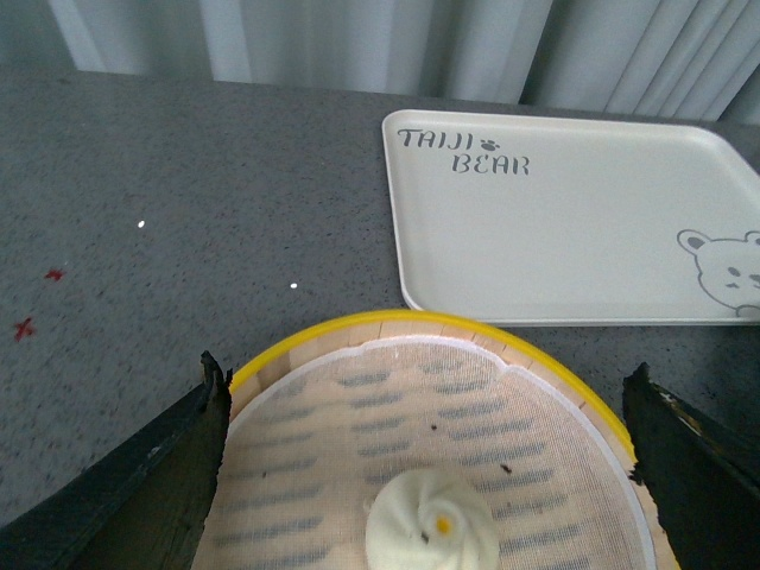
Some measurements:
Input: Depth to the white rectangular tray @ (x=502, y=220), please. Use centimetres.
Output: ~41 centimetres
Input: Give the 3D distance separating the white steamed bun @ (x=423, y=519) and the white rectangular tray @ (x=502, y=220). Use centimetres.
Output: ~28 centimetres
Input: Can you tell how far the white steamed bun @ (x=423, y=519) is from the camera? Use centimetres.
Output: ~19 centimetres
